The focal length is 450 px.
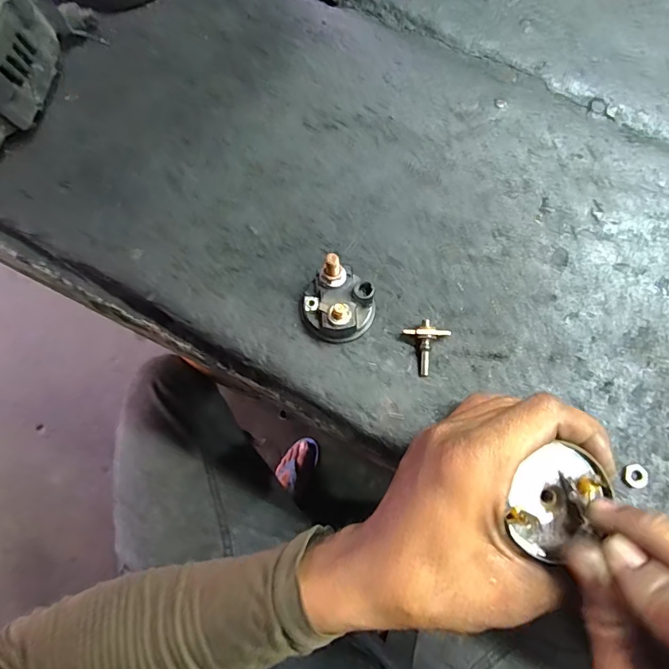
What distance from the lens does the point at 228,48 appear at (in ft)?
1.150

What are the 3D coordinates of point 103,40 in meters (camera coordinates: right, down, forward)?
(-0.176, -0.226, 0.361)

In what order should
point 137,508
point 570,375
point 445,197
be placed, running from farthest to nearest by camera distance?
point 137,508
point 445,197
point 570,375

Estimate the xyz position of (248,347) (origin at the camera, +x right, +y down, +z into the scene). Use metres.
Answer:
(-0.054, 0.008, 0.299)

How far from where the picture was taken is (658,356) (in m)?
0.277

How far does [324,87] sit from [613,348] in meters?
0.277

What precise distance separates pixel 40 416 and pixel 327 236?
1.135 metres

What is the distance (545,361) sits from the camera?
0.284 m

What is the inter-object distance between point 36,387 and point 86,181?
3.392ft

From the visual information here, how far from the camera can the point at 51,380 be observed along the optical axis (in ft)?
3.908

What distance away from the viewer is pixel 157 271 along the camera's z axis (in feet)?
1.041

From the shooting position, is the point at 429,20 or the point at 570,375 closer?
the point at 570,375

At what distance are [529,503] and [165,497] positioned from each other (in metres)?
0.449

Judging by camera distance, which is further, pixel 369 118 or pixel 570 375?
pixel 369 118

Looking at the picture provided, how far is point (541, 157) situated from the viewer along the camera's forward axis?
306 mm

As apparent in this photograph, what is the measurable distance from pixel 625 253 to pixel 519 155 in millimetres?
100

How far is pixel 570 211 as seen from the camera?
298mm

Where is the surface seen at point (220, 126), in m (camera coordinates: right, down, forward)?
(-0.083, -0.155, 0.341)

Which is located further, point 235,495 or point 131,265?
point 235,495

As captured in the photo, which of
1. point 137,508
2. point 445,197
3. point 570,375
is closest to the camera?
point 570,375

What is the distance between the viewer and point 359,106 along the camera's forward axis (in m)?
0.333

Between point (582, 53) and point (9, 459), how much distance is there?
1359mm

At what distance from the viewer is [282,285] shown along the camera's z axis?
0.308 m
